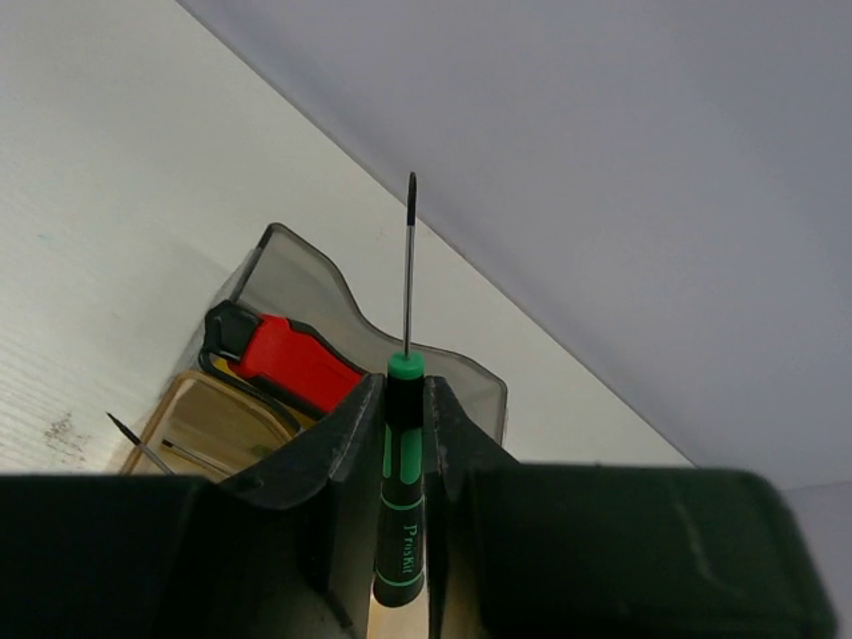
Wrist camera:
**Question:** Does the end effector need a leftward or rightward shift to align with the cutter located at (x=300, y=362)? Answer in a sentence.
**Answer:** Relative to my fingers, the cutter located at (x=300, y=362) is on my left.

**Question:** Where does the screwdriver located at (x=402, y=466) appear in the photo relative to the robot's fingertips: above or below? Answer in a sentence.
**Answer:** The screwdriver located at (x=402, y=466) appears below the robot's fingertips in the photo.

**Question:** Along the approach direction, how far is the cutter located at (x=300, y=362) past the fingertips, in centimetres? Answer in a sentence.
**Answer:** Depth-wise, along the approach, the cutter located at (x=300, y=362) lies in front of the fingers by 4.2 centimetres.

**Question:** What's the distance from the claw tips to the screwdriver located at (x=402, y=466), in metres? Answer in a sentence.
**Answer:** Right now, the screwdriver located at (x=402, y=466) is 0.023 metres from the gripper tips.

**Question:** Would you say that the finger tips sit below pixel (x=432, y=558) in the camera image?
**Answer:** No.

